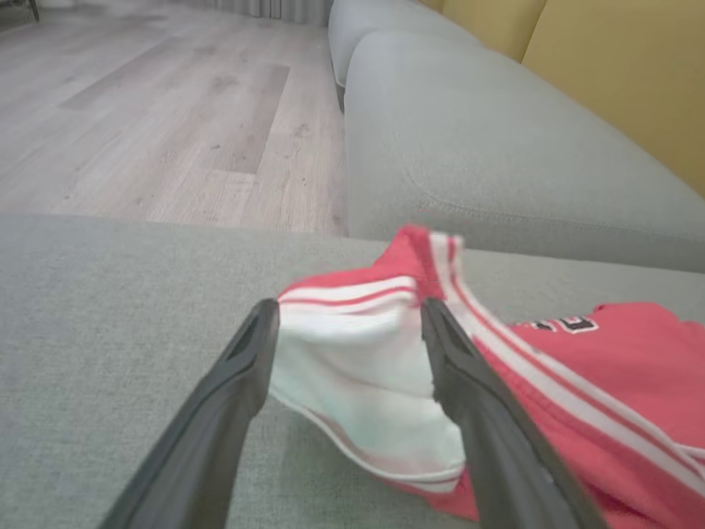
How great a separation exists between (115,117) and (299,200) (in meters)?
0.760

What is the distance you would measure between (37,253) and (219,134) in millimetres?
1121

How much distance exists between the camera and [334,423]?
5.46 inches

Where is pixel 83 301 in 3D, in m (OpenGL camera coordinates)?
(-0.157, -0.022, -0.204)

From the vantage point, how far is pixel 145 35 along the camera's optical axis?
2.035 m

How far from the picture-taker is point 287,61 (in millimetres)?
2050

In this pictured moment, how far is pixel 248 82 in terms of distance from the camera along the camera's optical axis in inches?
65.55

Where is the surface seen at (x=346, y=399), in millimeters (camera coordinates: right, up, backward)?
(-2, -52, -137)

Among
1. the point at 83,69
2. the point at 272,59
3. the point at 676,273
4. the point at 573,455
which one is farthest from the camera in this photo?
the point at 272,59

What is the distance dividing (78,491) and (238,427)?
119 mm

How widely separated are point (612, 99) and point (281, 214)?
873 millimetres

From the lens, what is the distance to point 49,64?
149.8 centimetres

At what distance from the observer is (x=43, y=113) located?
1158mm

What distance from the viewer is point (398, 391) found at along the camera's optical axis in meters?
0.136

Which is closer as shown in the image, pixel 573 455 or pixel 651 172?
pixel 573 455

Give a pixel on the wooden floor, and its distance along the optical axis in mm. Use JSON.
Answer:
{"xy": [99, 111], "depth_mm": 1227}

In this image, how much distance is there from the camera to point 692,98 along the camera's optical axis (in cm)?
68.4

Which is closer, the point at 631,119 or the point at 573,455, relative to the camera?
the point at 573,455
